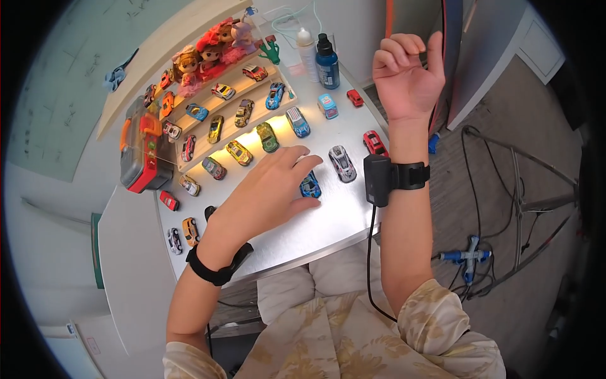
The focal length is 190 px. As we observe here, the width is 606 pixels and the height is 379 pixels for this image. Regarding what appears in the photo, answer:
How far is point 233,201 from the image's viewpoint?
22.5cm

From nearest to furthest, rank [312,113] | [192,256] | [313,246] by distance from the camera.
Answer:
[192,256], [313,246], [312,113]

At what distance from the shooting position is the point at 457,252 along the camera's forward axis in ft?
2.65

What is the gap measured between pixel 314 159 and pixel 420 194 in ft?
0.54

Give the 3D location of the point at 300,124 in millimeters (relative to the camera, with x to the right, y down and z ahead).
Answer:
(0, -118, 345)

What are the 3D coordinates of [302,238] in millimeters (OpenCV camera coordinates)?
(4, 89, 338)

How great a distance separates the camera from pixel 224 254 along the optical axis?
216 mm

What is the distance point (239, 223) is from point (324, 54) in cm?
30.5

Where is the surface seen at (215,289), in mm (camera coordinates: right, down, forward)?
(-120, 143, 227)

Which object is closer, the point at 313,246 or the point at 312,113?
the point at 313,246

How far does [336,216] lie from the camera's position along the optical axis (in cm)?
32.8

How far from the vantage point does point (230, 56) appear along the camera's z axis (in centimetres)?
30.4

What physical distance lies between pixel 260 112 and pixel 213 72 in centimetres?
14.0

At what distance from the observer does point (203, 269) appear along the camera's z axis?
21.6 centimetres

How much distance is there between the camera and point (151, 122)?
0.37 meters

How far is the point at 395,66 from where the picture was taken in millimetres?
182

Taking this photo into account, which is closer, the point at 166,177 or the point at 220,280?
the point at 220,280

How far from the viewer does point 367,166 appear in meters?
0.24

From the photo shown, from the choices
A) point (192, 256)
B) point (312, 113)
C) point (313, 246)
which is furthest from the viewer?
point (312, 113)

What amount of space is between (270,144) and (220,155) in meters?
0.13

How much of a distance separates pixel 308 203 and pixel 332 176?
7.5 centimetres

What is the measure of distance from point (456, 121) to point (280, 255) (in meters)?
1.18

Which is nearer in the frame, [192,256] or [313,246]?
[192,256]
